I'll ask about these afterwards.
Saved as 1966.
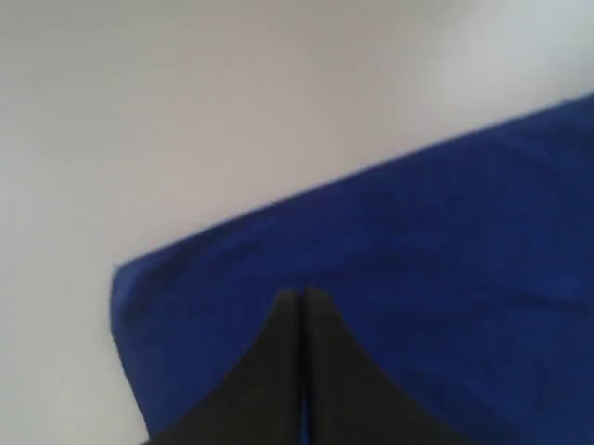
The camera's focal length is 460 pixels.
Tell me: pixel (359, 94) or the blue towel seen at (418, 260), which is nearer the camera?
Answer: the blue towel seen at (418, 260)
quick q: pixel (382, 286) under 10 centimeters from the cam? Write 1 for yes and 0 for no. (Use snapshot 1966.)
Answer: 0
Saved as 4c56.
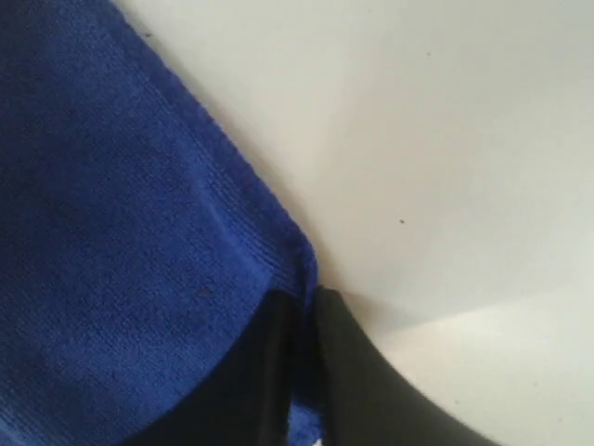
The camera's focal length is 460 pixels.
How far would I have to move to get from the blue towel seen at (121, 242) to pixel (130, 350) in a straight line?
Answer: about 2.8 centimeters
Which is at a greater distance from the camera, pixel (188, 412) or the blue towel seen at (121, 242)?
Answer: the blue towel seen at (121, 242)
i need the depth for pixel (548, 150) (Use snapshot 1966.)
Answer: about 32.7 centimeters
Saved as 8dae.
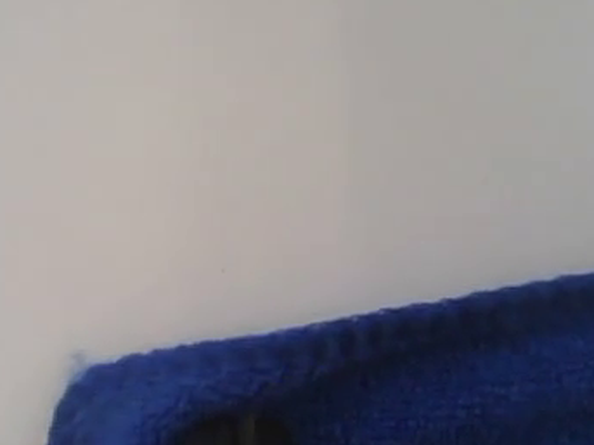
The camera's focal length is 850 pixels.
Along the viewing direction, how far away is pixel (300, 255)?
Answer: about 13.3 centimeters
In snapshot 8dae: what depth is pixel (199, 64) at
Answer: about 13.8 centimeters
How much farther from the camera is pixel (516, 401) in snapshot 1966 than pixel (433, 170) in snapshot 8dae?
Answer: 12.3 centimeters
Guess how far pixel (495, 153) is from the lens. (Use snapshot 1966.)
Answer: about 32.2 centimeters
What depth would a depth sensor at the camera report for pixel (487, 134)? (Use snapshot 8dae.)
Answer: about 14.3 centimeters
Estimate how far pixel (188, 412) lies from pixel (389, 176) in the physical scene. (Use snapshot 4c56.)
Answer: about 6.9 centimeters
